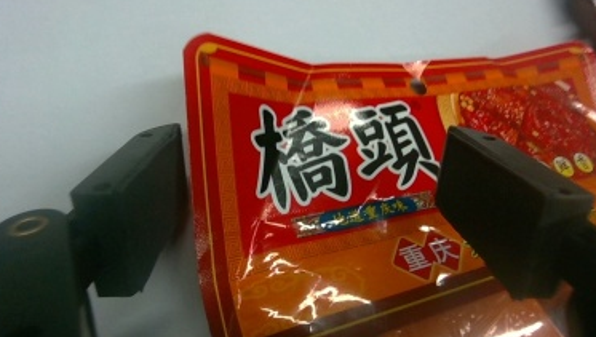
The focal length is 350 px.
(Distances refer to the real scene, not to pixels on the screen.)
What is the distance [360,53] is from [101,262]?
0.122m

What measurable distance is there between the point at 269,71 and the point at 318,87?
0.020 m

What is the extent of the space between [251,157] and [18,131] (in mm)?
66

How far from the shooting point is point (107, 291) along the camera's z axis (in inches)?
2.83

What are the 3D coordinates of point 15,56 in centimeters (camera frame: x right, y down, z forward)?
(-8.8, -3.5, 10.3)

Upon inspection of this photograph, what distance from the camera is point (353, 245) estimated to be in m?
0.097

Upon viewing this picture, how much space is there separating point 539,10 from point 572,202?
0.190 m

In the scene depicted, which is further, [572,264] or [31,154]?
[31,154]

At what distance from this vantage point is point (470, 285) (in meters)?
0.095

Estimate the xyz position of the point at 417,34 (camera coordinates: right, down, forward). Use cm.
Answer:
(5.6, -6.3, 16.3)

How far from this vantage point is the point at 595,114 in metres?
0.156

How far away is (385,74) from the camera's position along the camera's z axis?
0.431ft

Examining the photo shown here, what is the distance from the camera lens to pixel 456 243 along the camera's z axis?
3.91 inches

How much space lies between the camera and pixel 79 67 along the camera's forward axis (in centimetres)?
10.8

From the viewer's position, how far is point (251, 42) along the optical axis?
0.434 ft

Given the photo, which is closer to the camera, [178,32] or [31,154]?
[31,154]

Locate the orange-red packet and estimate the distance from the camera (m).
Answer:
(366,186), 0.108 m

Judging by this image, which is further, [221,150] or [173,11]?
[173,11]
